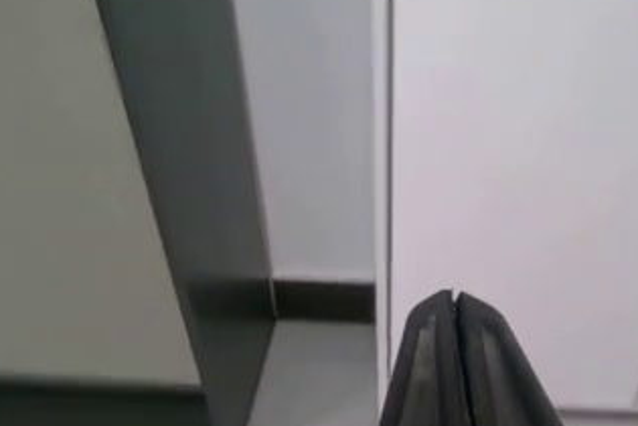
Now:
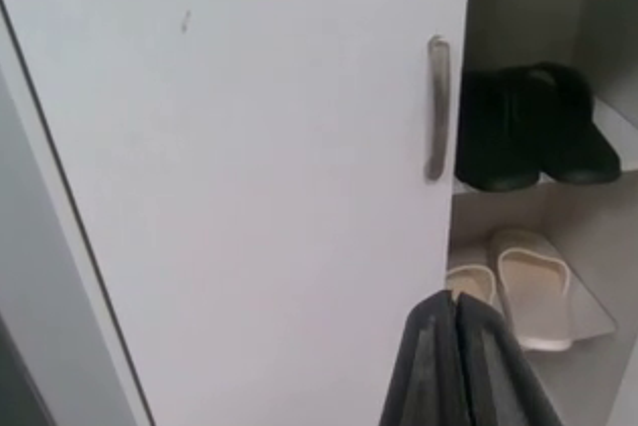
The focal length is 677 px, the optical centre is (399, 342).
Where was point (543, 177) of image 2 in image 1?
out of view
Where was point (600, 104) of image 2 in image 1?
out of view
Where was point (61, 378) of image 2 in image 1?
[285, 174]
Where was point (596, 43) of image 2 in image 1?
out of view
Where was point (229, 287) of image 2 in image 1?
out of view
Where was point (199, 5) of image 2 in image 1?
out of view
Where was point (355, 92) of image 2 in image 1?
out of view
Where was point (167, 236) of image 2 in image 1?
out of view
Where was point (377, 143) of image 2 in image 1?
out of view
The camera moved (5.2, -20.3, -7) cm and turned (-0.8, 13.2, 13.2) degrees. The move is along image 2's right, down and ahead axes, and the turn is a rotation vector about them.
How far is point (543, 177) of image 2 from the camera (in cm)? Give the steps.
Match in image 1: out of view, so can't triangulate
Depth ≈ 57.7 cm
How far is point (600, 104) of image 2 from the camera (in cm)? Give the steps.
Match in image 1: out of view, so can't triangulate
Depth ≈ 67.6 cm
